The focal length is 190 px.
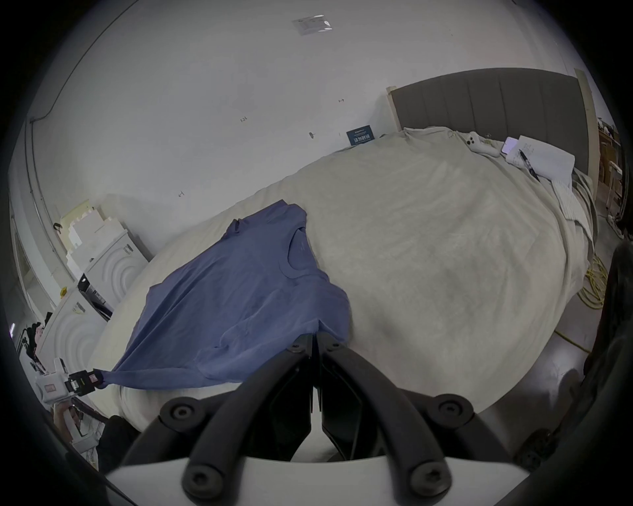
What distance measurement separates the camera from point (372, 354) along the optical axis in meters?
0.17

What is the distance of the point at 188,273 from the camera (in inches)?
18.56

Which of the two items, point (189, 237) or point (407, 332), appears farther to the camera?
point (189, 237)

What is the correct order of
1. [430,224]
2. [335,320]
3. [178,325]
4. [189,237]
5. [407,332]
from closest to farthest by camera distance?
[407,332], [335,320], [430,224], [178,325], [189,237]

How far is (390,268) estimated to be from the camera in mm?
246

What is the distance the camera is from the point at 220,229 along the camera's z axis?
0.72 m

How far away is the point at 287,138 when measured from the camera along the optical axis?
3.365 feet

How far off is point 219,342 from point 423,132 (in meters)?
1.07

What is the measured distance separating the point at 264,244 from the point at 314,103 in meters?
1.06

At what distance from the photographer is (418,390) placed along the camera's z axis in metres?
0.12

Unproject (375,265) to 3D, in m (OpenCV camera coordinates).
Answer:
(0.084, 0.017, 0.262)

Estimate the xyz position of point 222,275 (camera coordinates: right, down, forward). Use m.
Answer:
(-0.215, 0.051, 0.390)

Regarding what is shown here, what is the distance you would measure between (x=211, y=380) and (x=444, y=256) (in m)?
0.37

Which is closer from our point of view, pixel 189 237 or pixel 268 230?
pixel 268 230

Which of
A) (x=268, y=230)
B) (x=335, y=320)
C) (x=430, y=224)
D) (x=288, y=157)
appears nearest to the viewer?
(x=335, y=320)

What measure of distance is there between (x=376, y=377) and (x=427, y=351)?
12.9cm

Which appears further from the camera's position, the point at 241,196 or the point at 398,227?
the point at 241,196

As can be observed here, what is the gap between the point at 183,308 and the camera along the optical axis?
0.35 m

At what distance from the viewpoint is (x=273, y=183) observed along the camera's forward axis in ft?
3.46

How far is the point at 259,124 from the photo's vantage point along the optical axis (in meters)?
0.95

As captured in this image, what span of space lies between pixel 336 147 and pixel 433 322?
1.21 metres

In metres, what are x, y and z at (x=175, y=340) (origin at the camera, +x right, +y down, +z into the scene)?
(-0.280, 0.173, 0.276)

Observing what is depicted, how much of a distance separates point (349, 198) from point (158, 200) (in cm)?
141.6
